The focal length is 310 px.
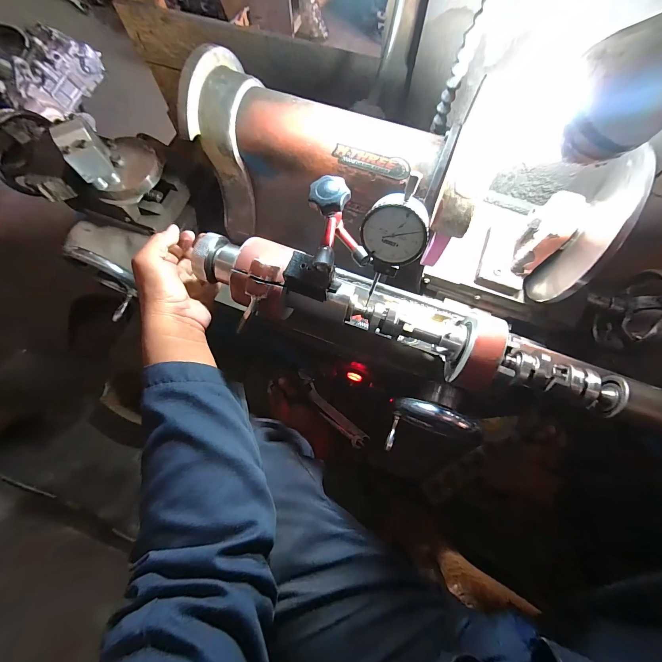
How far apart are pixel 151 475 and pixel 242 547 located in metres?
0.104

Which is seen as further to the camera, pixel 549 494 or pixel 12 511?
pixel 12 511

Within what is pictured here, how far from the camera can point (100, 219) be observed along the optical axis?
0.530 m

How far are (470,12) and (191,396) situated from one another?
2.005 ft

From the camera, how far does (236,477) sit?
0.967ft

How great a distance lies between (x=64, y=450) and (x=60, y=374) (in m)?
0.252

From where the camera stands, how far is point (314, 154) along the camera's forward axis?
38.0 cm

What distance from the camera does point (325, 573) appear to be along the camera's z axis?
0.345m

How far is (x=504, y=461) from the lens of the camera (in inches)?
30.84

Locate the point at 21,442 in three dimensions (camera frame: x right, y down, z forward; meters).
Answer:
(-0.965, 0.349, 0.963)

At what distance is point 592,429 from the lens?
512 mm

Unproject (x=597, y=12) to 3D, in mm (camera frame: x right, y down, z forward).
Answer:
(327, -392, 380)

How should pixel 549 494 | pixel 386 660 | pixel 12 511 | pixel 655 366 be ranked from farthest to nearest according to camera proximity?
pixel 655 366
pixel 12 511
pixel 549 494
pixel 386 660

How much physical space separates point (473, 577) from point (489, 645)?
0.487ft

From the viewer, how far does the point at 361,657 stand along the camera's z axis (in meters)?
0.333

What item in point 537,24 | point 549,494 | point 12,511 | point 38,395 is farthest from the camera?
point 38,395

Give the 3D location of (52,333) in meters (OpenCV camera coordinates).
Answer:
(-1.036, 0.011, 1.149)

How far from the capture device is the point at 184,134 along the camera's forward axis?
0.388 m

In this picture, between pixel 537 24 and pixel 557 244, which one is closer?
pixel 557 244

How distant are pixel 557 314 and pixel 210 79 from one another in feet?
1.861

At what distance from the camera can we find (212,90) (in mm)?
378

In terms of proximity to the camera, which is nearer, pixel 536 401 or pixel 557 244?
pixel 557 244

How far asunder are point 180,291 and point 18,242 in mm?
1611
